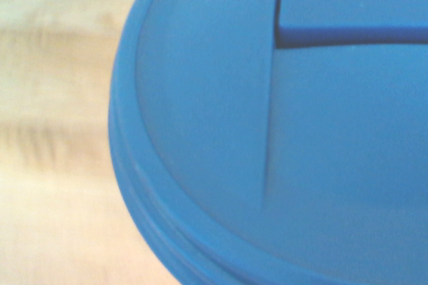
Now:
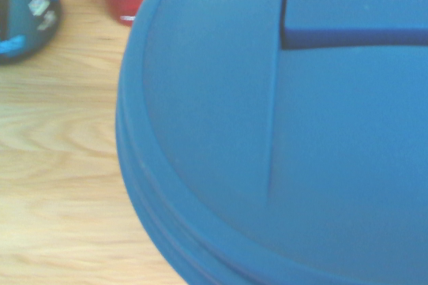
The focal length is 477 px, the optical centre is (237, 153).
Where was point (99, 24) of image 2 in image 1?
out of view
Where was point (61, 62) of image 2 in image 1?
out of view
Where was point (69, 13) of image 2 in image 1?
out of view
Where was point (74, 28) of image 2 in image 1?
out of view
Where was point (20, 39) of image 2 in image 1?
out of view
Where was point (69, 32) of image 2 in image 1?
out of view
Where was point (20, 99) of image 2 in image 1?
out of view
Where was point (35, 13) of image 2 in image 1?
out of view
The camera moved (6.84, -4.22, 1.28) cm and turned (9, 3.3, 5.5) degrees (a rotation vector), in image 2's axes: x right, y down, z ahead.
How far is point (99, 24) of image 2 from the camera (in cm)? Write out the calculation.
Same point in image 1: out of view, so can't triangulate
Depth ≈ 51.9 cm
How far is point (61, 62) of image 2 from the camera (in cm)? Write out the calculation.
Same point in image 1: out of view, so can't triangulate
Depth ≈ 49.5 cm
